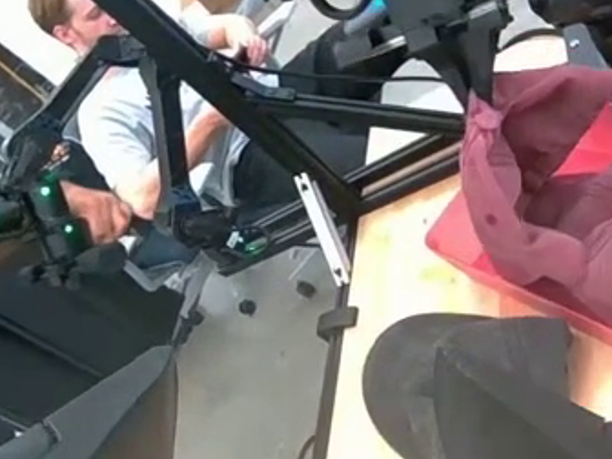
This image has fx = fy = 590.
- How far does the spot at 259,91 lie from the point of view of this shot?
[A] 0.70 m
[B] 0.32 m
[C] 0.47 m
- A
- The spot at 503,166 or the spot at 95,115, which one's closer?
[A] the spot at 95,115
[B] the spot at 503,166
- B
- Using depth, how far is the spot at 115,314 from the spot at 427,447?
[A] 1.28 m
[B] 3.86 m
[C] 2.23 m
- C
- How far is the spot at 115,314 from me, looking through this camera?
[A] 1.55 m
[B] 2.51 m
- B
